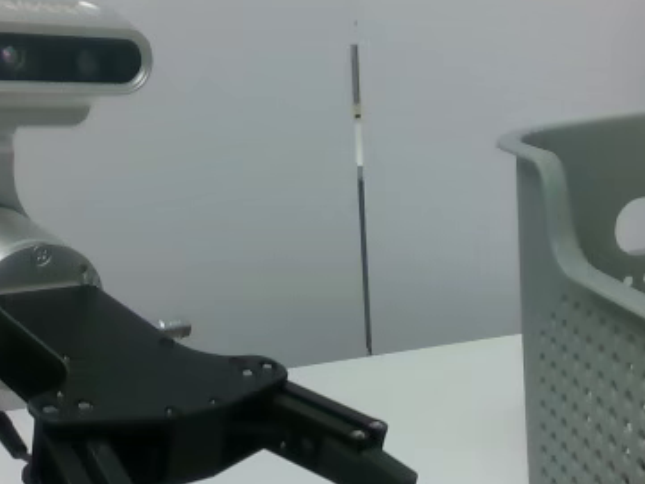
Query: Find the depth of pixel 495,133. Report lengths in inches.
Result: 33.4
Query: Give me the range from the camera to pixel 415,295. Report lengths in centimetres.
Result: 86.8
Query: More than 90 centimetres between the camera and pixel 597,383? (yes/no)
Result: No.
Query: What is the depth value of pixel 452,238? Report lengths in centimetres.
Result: 86.2
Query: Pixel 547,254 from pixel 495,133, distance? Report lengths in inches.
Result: 17.5
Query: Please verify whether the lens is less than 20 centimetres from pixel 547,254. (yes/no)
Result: No.
